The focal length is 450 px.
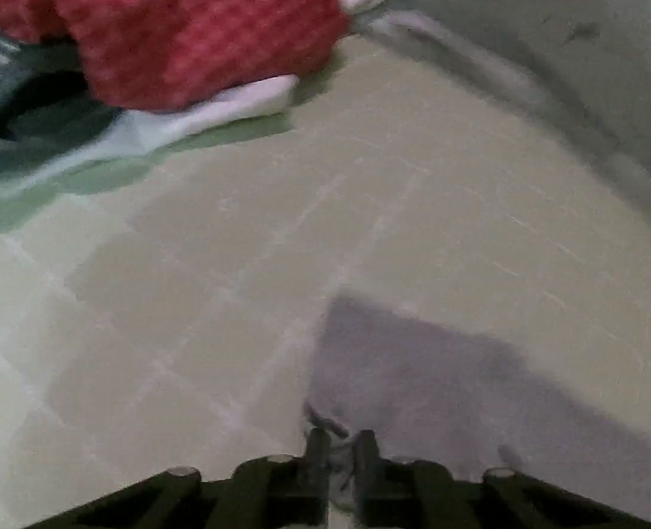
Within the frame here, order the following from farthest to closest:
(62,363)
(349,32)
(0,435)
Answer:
1. (349,32)
2. (62,363)
3. (0,435)

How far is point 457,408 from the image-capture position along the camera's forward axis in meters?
0.177

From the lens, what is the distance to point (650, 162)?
33.4cm

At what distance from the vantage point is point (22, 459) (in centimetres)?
13.4

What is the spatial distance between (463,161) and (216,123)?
0.176m

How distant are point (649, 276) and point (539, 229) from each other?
10.9cm

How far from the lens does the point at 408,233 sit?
0.250m

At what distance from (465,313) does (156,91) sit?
21.4 cm

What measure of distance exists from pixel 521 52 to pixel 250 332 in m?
0.367

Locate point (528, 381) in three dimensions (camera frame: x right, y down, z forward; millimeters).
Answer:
(99, 55, 195)

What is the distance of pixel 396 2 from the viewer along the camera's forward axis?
425 mm

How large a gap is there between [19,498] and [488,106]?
0.451 meters

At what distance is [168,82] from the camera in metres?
0.240

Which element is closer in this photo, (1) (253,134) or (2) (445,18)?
(1) (253,134)

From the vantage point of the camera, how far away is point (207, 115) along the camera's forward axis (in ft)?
0.870

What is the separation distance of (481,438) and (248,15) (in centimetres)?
28.5

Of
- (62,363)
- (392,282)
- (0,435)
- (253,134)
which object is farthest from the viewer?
(253,134)

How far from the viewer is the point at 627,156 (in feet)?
1.143

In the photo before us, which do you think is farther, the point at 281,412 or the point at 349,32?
the point at 349,32

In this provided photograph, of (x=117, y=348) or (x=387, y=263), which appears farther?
(x=387, y=263)

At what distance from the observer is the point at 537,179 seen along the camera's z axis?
32.2cm

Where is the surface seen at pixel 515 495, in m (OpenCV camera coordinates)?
(0.038, 0.045, 0.074)

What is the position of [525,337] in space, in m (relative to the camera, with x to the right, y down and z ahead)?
(0.106, 0.037, 0.216)
